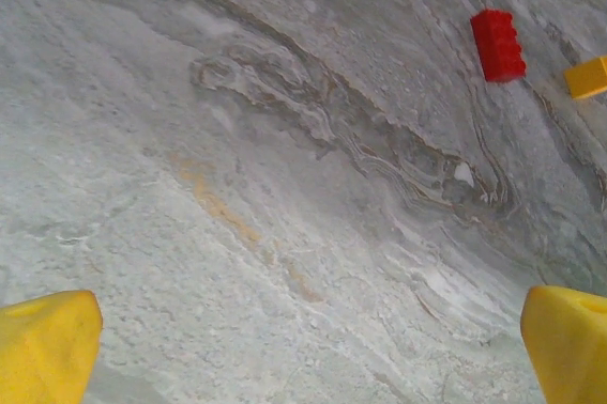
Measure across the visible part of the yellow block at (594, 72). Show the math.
Real span ~ 3.5 cm
Endpoints: (590, 60), (601, 92)
Span in the image = sqrt((601 - 590)**2 + (92 - 60)**2) = 34 px
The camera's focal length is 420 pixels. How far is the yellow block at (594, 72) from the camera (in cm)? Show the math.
Depth = focal length * real span / span in the image = 420 * 3.5 / 34 = 43.2 cm
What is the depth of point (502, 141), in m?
0.371
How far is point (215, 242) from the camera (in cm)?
23.6
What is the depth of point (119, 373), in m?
0.200
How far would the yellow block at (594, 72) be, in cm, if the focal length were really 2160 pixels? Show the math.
Depth = focal length * real span / span in the image = 2160 * 3.5 / 34 = 222.4 cm
